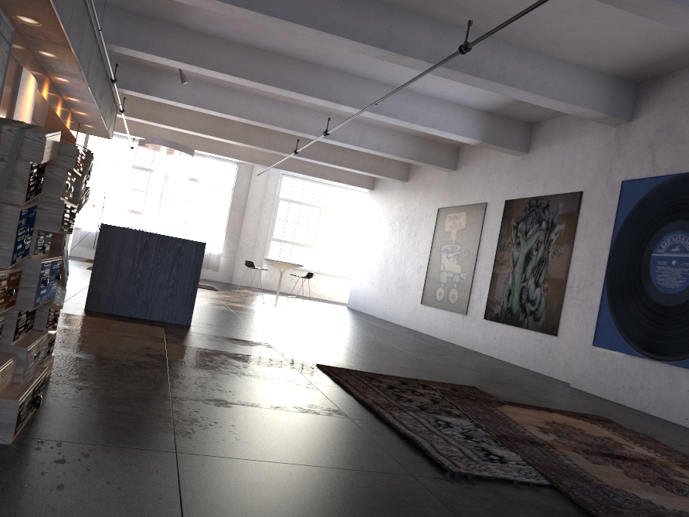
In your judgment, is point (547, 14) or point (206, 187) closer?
point (547, 14)

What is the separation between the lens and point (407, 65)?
8.13 meters

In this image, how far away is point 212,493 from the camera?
8.25ft

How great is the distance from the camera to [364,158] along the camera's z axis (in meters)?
16.8

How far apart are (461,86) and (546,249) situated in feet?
9.11

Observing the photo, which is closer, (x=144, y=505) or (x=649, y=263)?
(x=144, y=505)

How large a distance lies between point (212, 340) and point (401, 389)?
2.16 meters

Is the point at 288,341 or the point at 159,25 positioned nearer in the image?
the point at 288,341

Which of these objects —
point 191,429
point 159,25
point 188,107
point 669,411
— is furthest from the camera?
point 188,107

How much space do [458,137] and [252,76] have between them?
350cm

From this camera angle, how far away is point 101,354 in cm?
498

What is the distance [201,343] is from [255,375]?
141 cm

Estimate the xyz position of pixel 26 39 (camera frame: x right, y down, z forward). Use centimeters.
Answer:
(-335, -230, 736)

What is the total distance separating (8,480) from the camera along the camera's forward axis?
2.30 metres

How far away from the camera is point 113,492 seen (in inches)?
92.8

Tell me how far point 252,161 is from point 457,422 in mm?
15121

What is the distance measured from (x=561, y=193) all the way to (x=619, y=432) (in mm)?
5399

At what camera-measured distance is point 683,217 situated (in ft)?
24.3

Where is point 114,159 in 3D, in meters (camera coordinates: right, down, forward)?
(-6.80, -2.92, 20.52)

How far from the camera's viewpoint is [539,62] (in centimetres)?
827

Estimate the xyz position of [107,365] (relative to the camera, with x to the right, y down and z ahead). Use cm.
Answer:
(-157, 71, 459)

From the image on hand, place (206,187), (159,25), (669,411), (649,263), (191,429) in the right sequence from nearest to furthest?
(191,429)
(669,411)
(649,263)
(159,25)
(206,187)

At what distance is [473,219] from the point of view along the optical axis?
13029 millimetres
